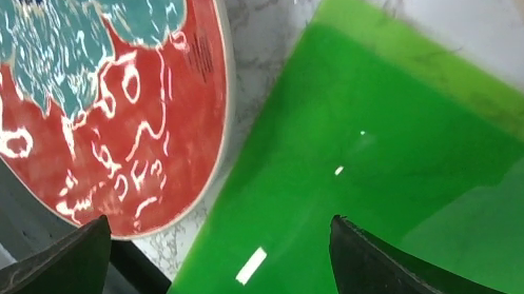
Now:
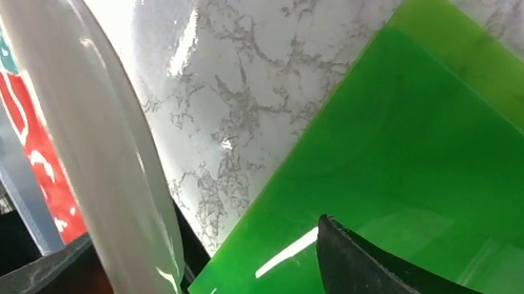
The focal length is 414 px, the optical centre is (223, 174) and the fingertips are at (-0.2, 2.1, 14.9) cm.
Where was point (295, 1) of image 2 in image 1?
[230, 18]
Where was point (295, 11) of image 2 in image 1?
[231, 26]
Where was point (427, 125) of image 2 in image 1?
[354, 94]
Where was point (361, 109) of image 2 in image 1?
[299, 94]
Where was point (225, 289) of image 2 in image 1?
out of view
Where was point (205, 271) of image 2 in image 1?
out of view
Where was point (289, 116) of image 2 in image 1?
[236, 117]
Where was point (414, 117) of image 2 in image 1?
[344, 90]
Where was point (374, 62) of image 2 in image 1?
[306, 53]
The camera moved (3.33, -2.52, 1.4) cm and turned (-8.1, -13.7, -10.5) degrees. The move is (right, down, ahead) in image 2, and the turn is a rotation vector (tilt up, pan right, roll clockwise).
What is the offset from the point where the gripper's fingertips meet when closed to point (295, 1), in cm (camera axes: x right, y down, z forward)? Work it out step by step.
Match in image 1: (230, 18)
Lens distortion: small
Without the rotation = (230, 18) rotated by (8.1, 13.7, 10.5) degrees = (373, -48)
Shift in x = 373 - 295 = 78 px
Pixels from centre = 373 - 223 = 150 px
Depth = (focal length * move right - pixels from centre * move ahead) / shift = (414 * 3.33 - 150 * 1.4) / 78 = (1378.62 - 210) / 78 = 1168.62 / 78 = 15.0 cm
Right of the camera = (x - centre x) * depth / focal length = (295 - 223) * 15.0 / 414 = 2.6 cm
Down from the camera = (y - centre y) * depth / focal length = (1 - 174) * 15.0 / 414 = -6.3 cm
From the fingertips = (right, down, depth) - fingertips = (2.6, -6.3, 15.0) - (-0.2, 2.1, 14.9) = (2.8, -8.4, 0.1) cm
Would closing now pinch that exact spot? no
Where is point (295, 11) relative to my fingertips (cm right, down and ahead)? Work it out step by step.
Match in image 1: (231, 26)
Lens distortion: small
Without the rotation = (231, 26) rotated by (8.1, 13.7, 10.5) degrees = (372, -38)
Shift in x = 372 - 295 = 77 px
Pixels from centre = 372 - 223 = 149 px
Depth = (focal length * move right - pixels from centre * move ahead) / shift = (414 * 3.33 - 149 * 1.4) / 77 = (1378.62 - 208.6) / 77 = 1170.02 / 77 = 15.2 cm
Right of the camera = (x - centre x) * depth / focal length = (295 - 223) * 15.2 / 414 = 2.6 cm
Down from the camera = (y - centre y) * depth / focal length = (11 - 174) * 15.2 / 414 = -6.0 cm
From the fingertips = (right, down, depth) - fingertips = (2.6, -6.0, 15.2) - (-0.2, 2.1, 14.9) = (2.8, -8.1, 0.3) cm
Would closing now pinch that exact spot? no
